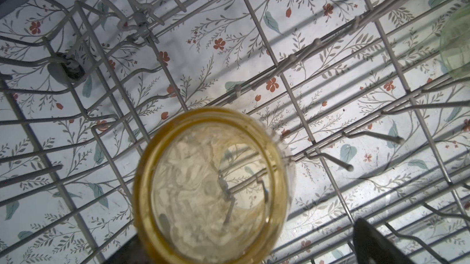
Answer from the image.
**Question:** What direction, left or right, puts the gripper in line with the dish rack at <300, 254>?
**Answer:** Right.

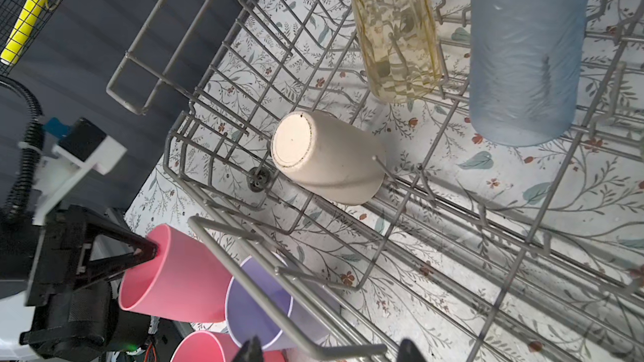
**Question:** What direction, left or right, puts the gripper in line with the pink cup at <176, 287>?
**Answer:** Left.

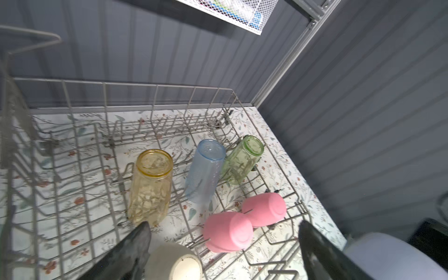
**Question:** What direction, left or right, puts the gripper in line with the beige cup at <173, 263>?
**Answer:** Left.

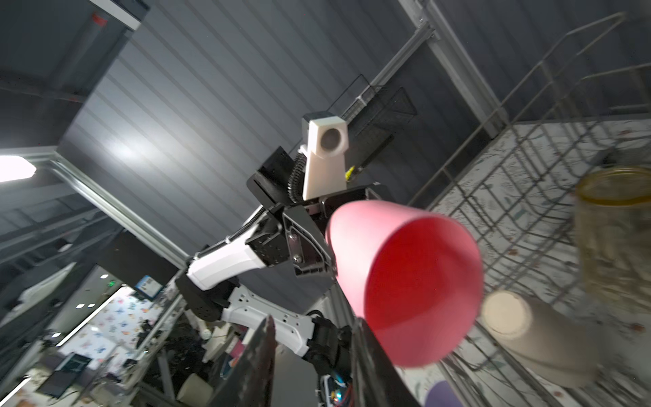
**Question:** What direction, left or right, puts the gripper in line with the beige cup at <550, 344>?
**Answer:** Right.

